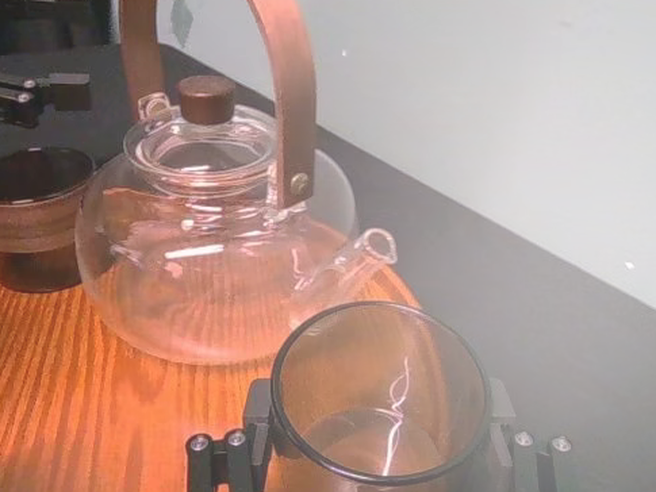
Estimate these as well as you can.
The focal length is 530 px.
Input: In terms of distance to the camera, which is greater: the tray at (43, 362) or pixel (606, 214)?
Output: pixel (606, 214)
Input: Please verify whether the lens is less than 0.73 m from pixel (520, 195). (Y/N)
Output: Y
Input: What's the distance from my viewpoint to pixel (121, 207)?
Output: ~0.25 m
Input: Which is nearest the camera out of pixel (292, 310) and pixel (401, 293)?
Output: pixel (292, 310)
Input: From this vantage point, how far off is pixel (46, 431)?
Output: ~0.23 m
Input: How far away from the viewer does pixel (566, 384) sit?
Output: ~0.26 m
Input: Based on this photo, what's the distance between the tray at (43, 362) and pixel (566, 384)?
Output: ~0.26 m
